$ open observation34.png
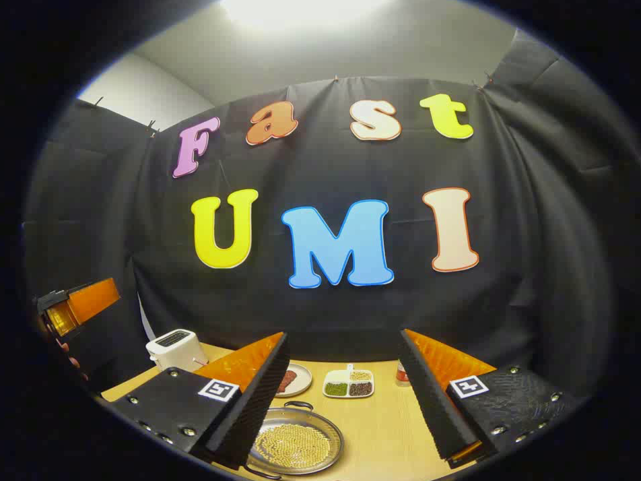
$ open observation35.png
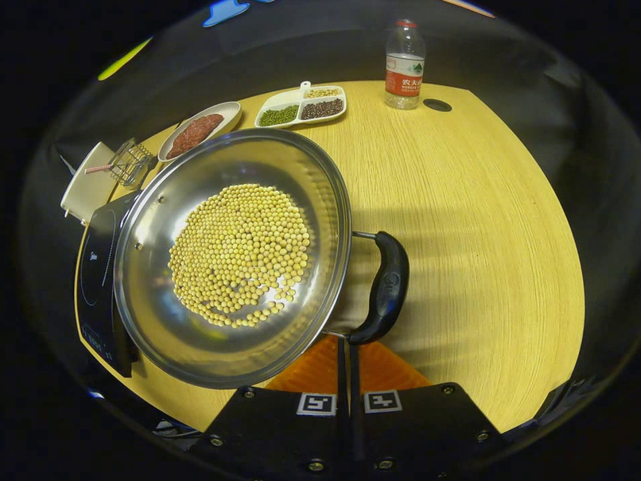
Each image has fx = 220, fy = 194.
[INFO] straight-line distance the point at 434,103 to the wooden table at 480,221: 30.0 cm.
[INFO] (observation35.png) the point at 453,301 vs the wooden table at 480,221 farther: The wooden table at 480,221.
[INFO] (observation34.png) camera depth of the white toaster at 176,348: 51.5 cm.
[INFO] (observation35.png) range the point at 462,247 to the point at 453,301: 6.3 cm.
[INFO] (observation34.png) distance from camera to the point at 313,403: 46.2 cm.
